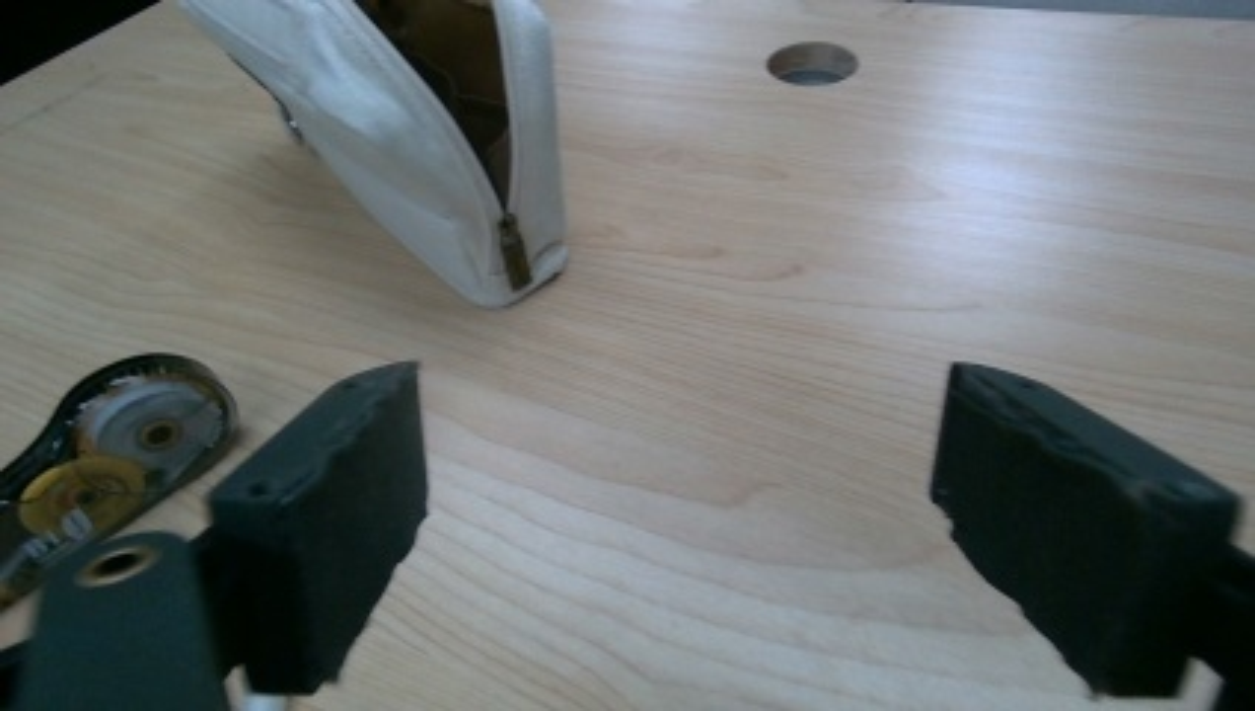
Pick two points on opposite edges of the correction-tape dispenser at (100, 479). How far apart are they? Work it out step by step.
Physical size: about 4.2 cm
Edge pixels: (55, 413), (129, 520)
Apparent size = sqrt((129 - 55)^2 + (520 - 413)^2) = 130 px
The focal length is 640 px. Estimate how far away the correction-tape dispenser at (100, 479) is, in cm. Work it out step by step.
Depth = focal length * physical size / apparent size = 640 * 4.2 / 130 = 20.7 cm
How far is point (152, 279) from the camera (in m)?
0.30
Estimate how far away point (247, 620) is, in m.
0.07
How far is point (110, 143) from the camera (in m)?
0.39
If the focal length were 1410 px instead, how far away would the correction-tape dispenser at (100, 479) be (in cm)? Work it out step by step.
Depth = focal length * physical size / apparent size = 1410 * 4.2 / 130 = 45.6 cm
